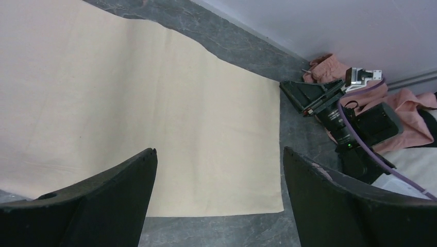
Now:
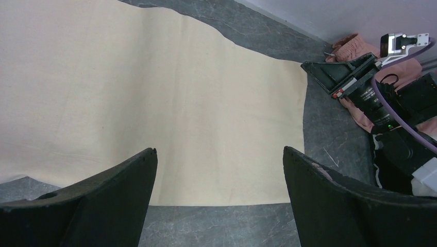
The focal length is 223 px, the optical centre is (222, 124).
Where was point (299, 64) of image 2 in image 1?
[278, 81]
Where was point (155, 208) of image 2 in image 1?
hidden
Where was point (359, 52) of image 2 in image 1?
[333, 71]
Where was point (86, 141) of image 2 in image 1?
[61, 151]
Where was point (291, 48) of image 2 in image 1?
[271, 64]
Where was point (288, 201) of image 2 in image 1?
[263, 211]
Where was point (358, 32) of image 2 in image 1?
[333, 52]
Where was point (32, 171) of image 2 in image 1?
[0, 181]
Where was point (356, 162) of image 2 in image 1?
hidden
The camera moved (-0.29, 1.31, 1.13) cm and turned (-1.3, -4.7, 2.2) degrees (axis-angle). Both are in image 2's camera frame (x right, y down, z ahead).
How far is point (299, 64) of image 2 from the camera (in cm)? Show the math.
In image 1: (278, 81)
Lens distortion: small
Corrected for the turn = (278, 81) rotated by (1.3, 4.7, -2.2) degrees = (296, 72)
Parallax in y = 72 - 64 = 8 px, too small to triangulate
Depth ≈ 54.3 cm
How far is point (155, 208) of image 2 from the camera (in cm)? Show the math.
In image 1: hidden, so can't triangulate
Depth ≈ 32.3 cm
